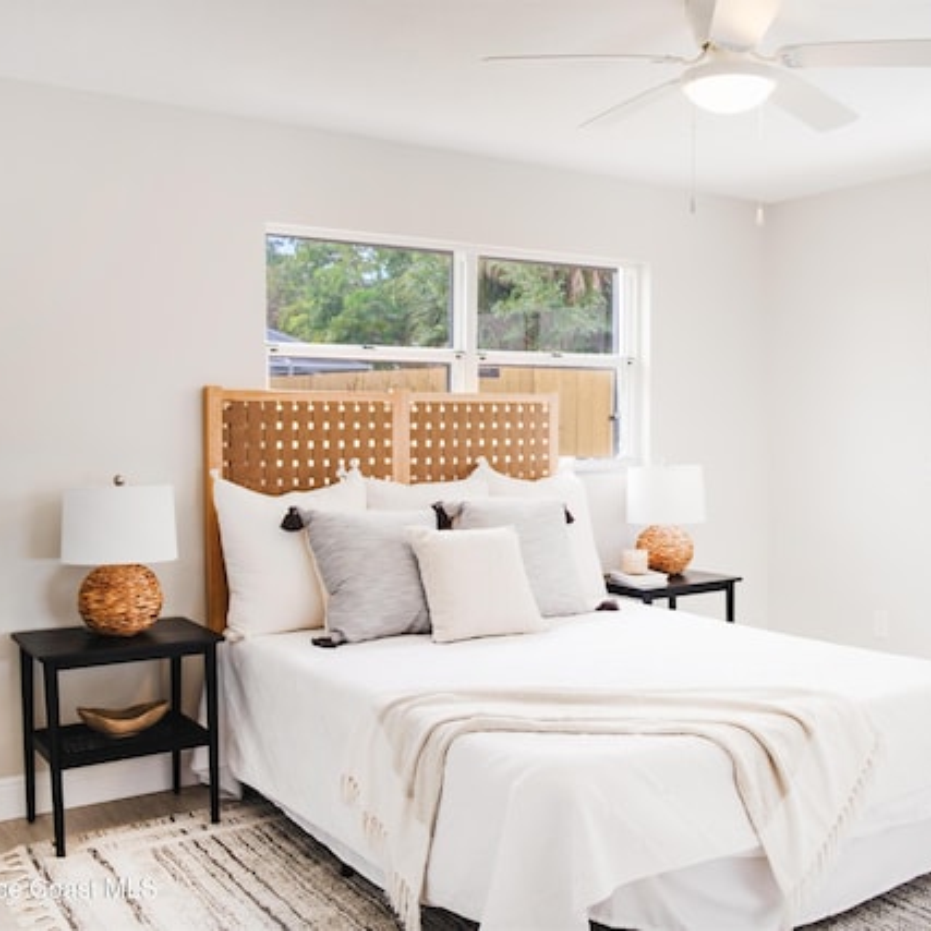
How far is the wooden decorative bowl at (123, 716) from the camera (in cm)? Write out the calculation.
Edges: (80, 719), (169, 709)
Physical span ≈ 29.9 cm
Span in pixels = √((169 − 80)² + (719 − 709)²) = 90 px
Focal length ≈ 1110 px
Depth = focal length × physical span ÷ span in pixels = 1110 × 29.9 ÷ 90 = 368.8 cm
